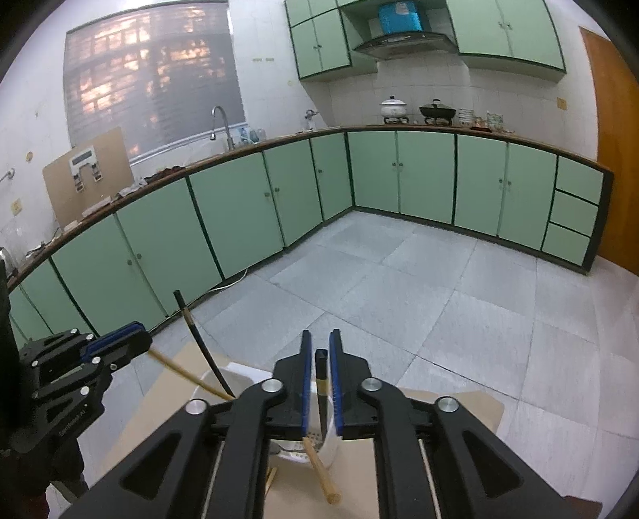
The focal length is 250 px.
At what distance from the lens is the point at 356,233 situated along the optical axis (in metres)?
1.895

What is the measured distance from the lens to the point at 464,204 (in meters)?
1.544

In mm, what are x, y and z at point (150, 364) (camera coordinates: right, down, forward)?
(-910, 548, 1011)

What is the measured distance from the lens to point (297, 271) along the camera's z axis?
1.557 m

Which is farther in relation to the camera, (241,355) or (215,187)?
(215,187)

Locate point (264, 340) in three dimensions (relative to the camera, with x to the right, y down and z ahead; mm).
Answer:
(-260, 377, 1100)

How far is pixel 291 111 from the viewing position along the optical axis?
208.3 cm

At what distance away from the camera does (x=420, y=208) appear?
5.985 ft

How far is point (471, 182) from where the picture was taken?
1.421 metres

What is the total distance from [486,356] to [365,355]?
0.529 m

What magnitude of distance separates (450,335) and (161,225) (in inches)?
59.21

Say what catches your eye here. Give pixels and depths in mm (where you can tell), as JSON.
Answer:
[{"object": "white perforated utensil holder", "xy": [329, 442]}, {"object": "black chopstick", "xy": [320, 381]}, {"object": "tan board", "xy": [483, 406], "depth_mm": 262}, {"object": "light wooden chopstick", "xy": [186, 374]}]

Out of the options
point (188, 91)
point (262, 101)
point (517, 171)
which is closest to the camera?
point (517, 171)

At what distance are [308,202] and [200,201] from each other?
2.723ft

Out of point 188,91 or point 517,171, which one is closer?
point 517,171

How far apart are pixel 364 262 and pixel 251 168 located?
2.973 feet

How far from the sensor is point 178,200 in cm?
113.9

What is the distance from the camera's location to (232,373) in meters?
0.239
